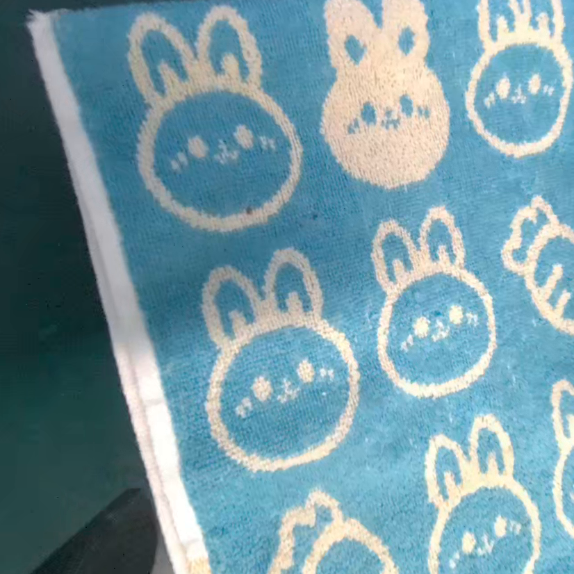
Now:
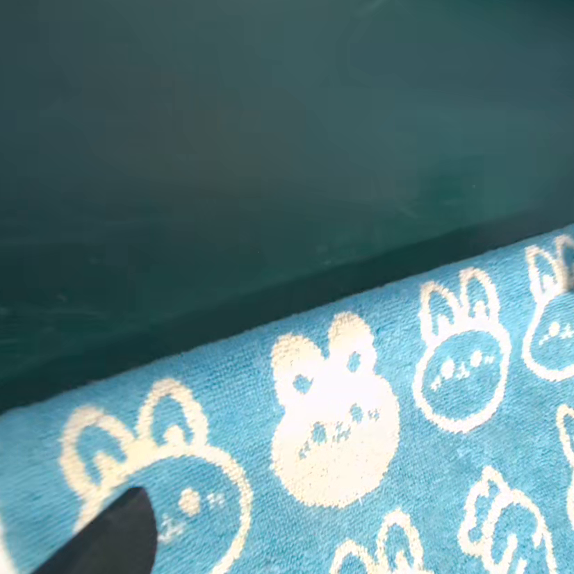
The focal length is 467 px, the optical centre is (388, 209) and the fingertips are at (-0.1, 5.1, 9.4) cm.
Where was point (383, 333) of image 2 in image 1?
[438, 16]
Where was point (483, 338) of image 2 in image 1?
[544, 58]
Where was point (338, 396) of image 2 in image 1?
[389, 78]
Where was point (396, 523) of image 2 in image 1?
[440, 219]
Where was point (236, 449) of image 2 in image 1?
[288, 104]
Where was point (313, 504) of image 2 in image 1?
[359, 177]
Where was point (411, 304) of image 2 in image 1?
out of view
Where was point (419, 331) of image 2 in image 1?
[476, 27]
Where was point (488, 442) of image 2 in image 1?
[540, 172]
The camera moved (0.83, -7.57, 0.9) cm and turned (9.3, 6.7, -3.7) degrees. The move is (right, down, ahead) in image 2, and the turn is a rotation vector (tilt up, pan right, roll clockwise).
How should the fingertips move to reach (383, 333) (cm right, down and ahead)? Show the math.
Same point in image 1: (438, 16)
Lens distortion: small, but non-square pixels can throw off triangulation
Depth by eye: about 18.2 cm
Right of the camera: about -0.2 cm
Down from the camera: about 4.5 cm
From the fingertips = (right, down, depth) - fingertips = (-0.2, 4.5, 18.2) - (-0.1, 5.1, 9.4) = (-0.1, -0.6, 8.8) cm
Between the fingers? no
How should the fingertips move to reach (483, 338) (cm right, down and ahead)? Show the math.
Same point in image 1: (544, 58)
Lens distortion: small, but non-square pixels can throw off triangulation
Depth by eye: about 20.1 cm
Right of the camera: about 4.1 cm
Down from the camera: about 5.2 cm
From the fingertips = (right, down, depth) - fingertips = (4.1, 5.2, 20.1) - (-0.1, 5.1, 9.4) = (4.2, 0.1, 10.7) cm
Between the fingers? no
